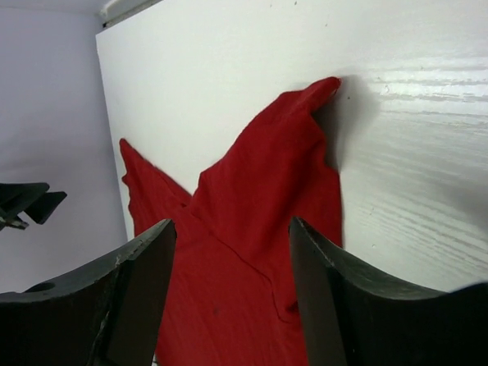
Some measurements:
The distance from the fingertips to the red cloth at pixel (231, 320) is 24.4 cm.
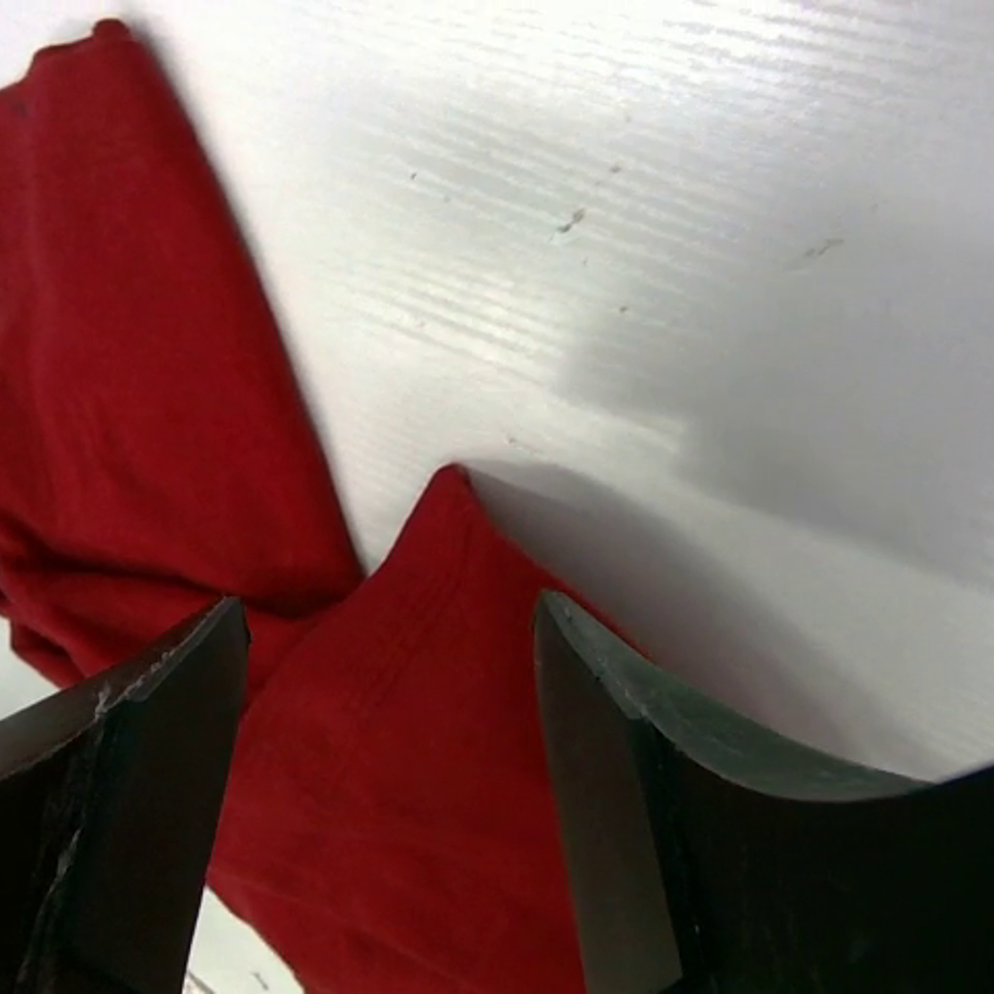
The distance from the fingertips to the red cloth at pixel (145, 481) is 12.6 cm.
